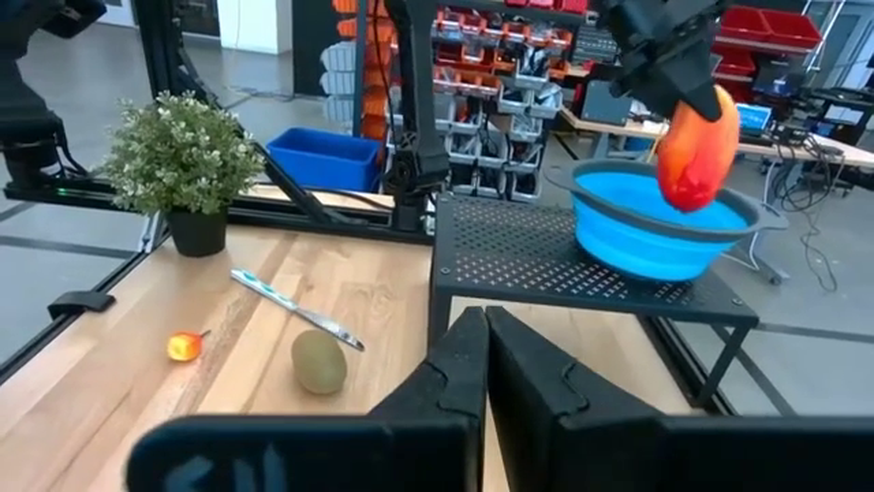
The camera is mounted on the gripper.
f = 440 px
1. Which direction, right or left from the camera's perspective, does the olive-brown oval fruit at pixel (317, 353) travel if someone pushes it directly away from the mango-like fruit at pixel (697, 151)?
Left.
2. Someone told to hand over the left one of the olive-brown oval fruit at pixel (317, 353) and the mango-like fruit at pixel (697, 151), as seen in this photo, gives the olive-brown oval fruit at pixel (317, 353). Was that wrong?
No.
